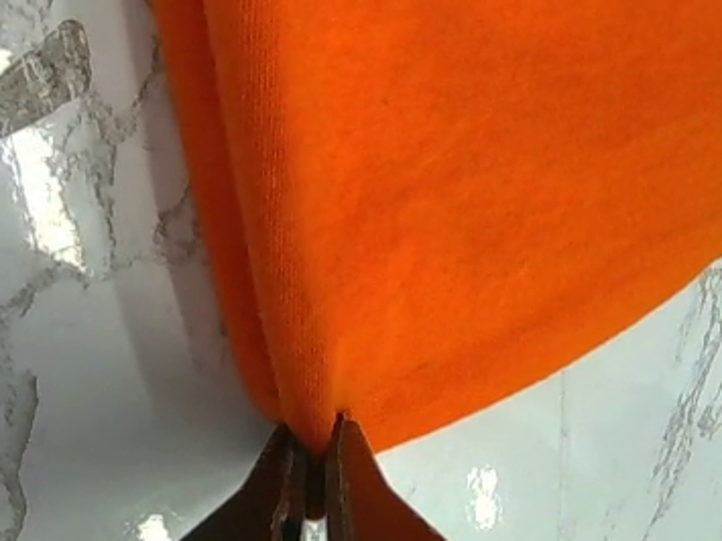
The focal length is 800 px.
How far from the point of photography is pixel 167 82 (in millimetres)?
116

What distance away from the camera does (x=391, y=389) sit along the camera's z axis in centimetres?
15.1

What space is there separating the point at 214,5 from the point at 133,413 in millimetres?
64

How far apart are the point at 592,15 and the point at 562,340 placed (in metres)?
0.069

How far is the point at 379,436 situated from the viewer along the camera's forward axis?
0.155 m

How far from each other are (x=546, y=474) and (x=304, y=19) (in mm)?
147

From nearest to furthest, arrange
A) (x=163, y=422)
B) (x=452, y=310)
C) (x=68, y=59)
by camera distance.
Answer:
(x=68, y=59) → (x=163, y=422) → (x=452, y=310)

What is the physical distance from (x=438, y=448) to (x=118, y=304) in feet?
0.295

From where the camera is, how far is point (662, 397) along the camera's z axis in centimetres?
24.8

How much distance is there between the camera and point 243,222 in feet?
0.416

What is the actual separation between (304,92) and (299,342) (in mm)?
39

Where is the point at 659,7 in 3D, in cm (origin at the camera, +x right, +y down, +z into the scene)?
(6.2, -5.4, 17.2)

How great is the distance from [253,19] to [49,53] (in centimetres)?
2.8

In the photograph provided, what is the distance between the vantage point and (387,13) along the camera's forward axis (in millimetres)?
130

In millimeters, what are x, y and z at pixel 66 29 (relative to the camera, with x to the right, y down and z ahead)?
(-38, -31, 105)

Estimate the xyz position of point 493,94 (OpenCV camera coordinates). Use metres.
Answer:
(0.024, -0.031, 0.149)

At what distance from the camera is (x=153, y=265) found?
122mm

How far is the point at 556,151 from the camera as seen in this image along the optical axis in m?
0.162

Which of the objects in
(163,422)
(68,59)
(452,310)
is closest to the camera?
(68,59)

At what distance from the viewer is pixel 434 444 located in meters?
0.180

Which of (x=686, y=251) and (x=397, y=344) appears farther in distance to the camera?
(x=686, y=251)

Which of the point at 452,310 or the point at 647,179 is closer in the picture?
the point at 452,310

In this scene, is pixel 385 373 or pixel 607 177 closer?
pixel 385 373
